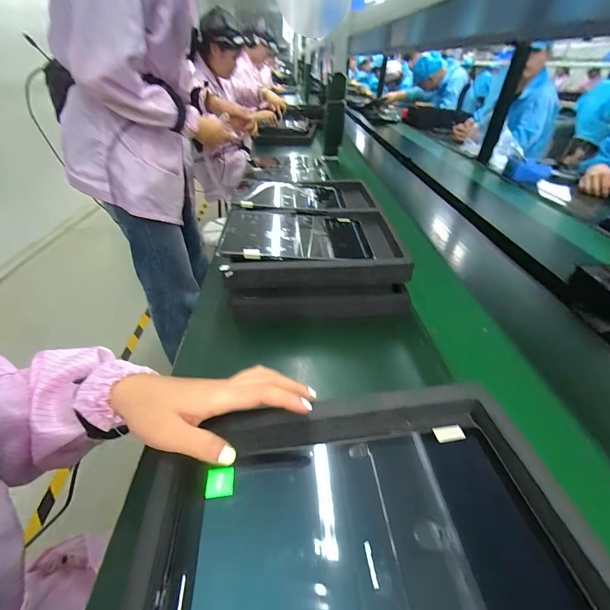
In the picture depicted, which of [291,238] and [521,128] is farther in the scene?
[521,128]

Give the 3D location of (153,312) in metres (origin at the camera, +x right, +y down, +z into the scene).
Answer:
(-0.514, 0.027, 1.035)

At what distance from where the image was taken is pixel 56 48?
650mm

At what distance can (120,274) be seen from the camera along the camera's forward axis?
1819 mm

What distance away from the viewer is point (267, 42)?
1759 millimetres

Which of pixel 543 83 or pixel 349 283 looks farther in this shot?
pixel 543 83

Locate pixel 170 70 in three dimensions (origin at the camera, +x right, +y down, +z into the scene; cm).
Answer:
(-34.5, -60.5, 78.6)

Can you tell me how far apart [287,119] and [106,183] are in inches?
51.54

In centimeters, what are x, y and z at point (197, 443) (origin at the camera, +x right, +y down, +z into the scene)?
(-7.6, 9.9, 21.7)

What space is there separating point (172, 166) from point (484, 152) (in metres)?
1.322

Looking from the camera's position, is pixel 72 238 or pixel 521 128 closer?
pixel 521 128

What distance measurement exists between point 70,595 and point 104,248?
5.933 ft

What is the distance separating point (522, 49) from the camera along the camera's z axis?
3.006 feet

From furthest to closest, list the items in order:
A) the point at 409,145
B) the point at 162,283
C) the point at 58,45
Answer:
the point at 409,145 > the point at 162,283 > the point at 58,45

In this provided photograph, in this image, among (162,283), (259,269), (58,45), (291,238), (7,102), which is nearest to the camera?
(259,269)

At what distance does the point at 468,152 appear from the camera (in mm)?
1392

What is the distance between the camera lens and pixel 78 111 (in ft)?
2.276

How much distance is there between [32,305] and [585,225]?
8.176ft

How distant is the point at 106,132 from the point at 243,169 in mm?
1006

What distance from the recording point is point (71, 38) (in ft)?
2.032

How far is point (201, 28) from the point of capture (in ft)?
4.294

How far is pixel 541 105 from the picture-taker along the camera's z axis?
4.343ft

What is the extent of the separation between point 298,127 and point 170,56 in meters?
1.021
